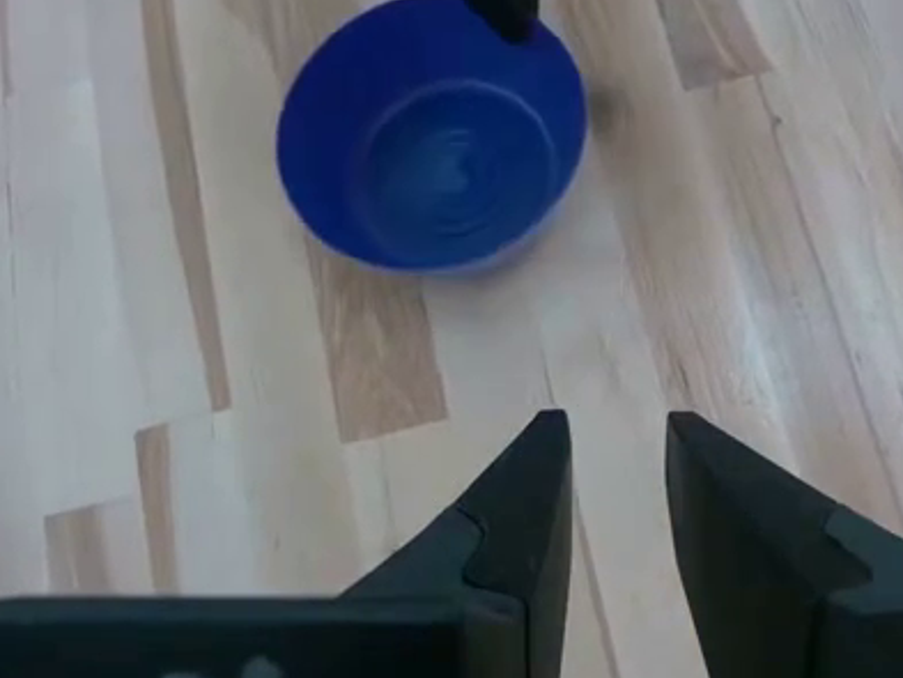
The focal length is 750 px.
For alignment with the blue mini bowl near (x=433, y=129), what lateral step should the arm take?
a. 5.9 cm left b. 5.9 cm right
a
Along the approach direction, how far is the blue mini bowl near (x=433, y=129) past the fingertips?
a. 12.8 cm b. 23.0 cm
b
